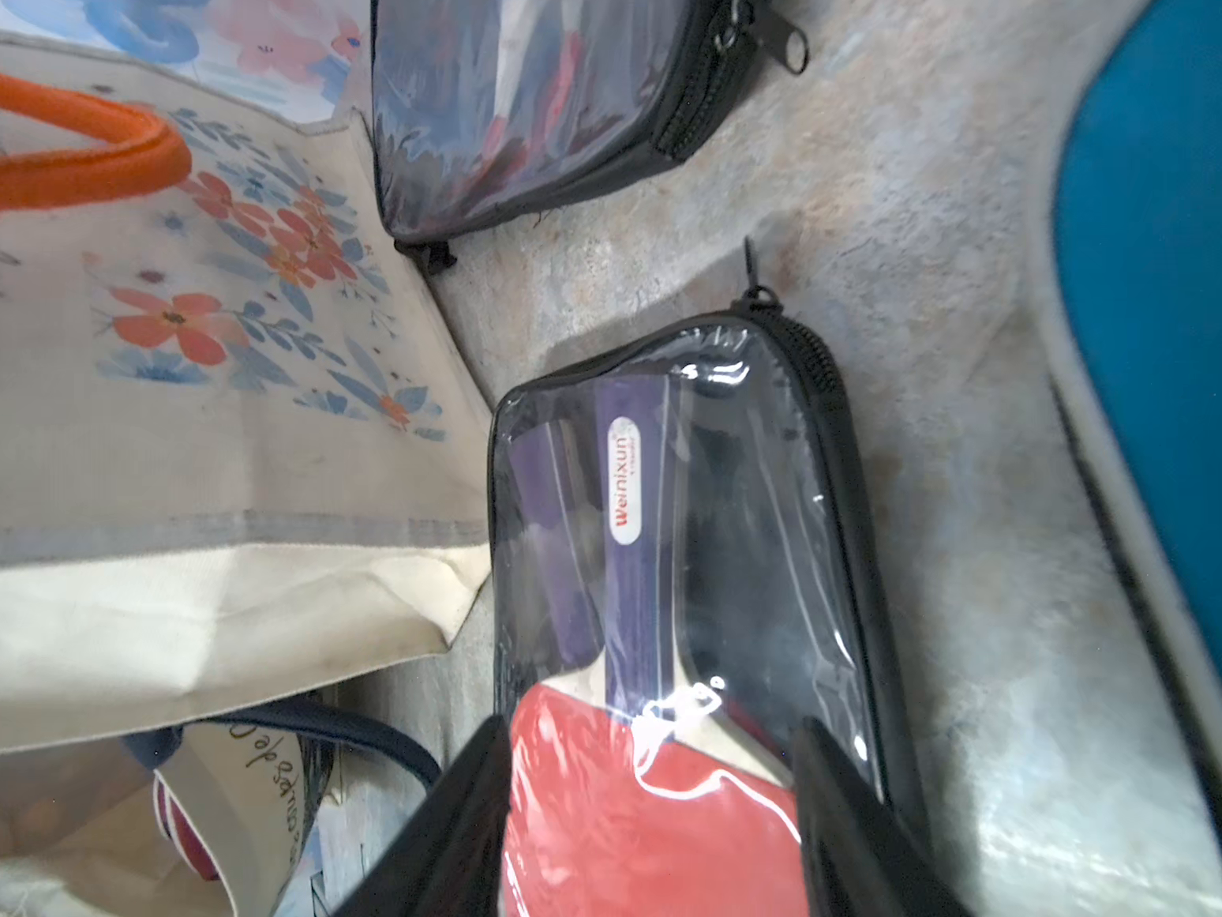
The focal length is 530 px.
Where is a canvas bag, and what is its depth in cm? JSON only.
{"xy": [216, 411], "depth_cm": 20.6}
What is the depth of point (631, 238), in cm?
20.2
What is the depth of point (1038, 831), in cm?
11.8
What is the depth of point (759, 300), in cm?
15.6
